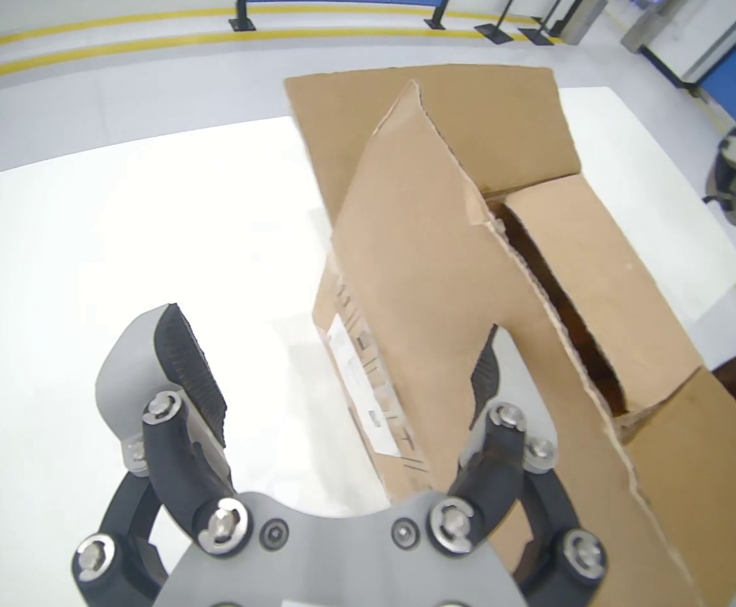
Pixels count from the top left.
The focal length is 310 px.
- the point at (577, 411) compared to the point at (559, 165), nearer: point at (577, 411)
- depth reading for the point at (433, 33) (cm): 236.4
- camera depth of the point at (65, 511) (cm): 23.5
- the point at (276, 237) vs the point at (654, 351) nearer: point at (654, 351)
- the point at (565, 20) camera distance (cm): 291.4
